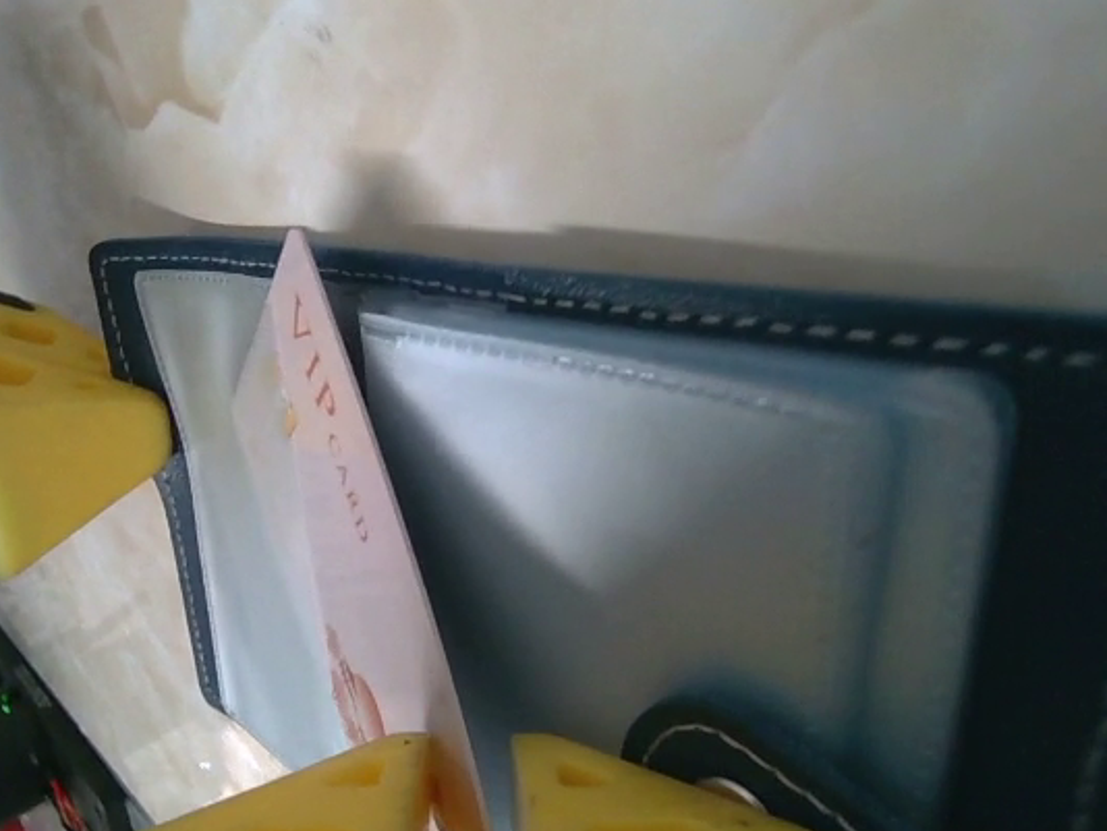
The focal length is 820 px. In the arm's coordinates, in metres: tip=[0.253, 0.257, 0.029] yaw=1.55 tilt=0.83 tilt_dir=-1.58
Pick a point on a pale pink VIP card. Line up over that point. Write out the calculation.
Pale pink VIP card: at (392, 682)
Spot straight below the gripper: (474, 772)
Offset right in the image ≈ -0.016 m
Offset up in the image ≈ 0.003 m
Image right, in the arm's axes = (cos(yaw), sin(yaw)) = (cos(1.55), sin(1.55)) = (0.021, 1.000)
Image up, in the arm's axes = (-sin(yaw), cos(yaw)) = (-1.000, 0.021)
Move = offset right × image right + offset up × image up = -0.016 × (0.021, 1.000) + 0.003 × (-1.000, 0.021) = (-0.003, -0.016) m
Target = tip + move = (0.253, 0.257) + (-0.003, -0.016) = (0.250, 0.241) m
Length of the move = √((-0.003)² + (-0.016)²) = 0.016 m
Lined up already (within 0.02 m)? 0.016 < 0.02, so yes
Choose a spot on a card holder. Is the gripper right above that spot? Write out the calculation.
Card holder: at (1033, 813)
Spot straight below the gripper: (474, 772)
Offset right in the image ≈ 0.047 m
Offset up in the image ≈ 0.022 m (measured in the arm's xy plane; from this camera angle, the point appears below the landing spot)
Image right, in the arm's axes = (cos(yaw), sin(yaw)) = (cos(1.55), sin(1.55)) = (0.021, 1.000)
Image up, in the arm's axes = (-sin(yaw), cos(yaw)) = (-1.000, 0.021)
Move = offset right × image right + offset up × image up = 0.047 × (0.021, 1.000) + 0.022 × (-1.000, 0.021) = (-0.021, 0.047) m
Target = tip + move = (0.253, 0.257) + (-0.021, 0.047) = (0.232, 0.304) m
Length of the move = √((-0.021)² + 0.047²) = 0.051 m
Lined up (within 0.02 m)? 0.051 ≥ 0.02, so no
